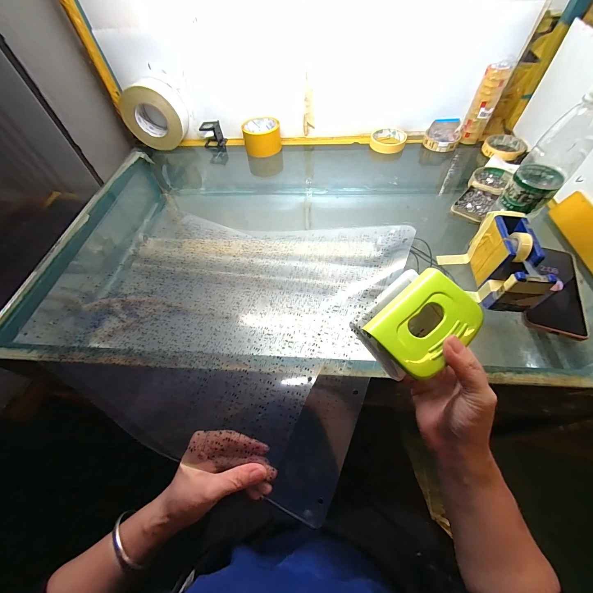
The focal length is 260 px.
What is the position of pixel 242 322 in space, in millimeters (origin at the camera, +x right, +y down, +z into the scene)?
(-69, 33, 338)

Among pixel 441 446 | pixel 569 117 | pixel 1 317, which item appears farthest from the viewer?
pixel 1 317

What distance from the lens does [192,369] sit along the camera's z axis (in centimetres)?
32.4

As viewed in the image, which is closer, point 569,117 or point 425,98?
point 569,117

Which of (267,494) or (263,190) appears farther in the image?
(263,190)

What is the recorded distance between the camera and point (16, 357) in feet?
1.31

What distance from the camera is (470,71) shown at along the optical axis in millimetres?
593

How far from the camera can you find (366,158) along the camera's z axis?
2.544ft

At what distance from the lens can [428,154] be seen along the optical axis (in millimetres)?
673

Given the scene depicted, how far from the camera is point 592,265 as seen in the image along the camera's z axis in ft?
1.40

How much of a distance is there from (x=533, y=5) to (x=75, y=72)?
1070mm

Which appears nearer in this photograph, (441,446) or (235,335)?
(441,446)

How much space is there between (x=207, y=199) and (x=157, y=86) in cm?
32.3

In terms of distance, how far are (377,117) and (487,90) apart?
0.23 m

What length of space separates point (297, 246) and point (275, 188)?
0.53 m

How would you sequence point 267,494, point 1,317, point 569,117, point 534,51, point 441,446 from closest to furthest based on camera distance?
point 441,446 < point 267,494 < point 569,117 < point 1,317 < point 534,51

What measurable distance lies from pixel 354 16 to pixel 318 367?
798mm

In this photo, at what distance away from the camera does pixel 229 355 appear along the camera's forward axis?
0.31m

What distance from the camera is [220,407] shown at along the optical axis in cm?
28.8

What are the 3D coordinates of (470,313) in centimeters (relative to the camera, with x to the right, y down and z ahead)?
(16.1, 1.5, 24.5)

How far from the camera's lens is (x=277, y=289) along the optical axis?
0.35 metres

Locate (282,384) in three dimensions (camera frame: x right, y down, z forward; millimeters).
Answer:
(-15, 93, 280)

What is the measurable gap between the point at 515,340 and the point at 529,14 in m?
0.65
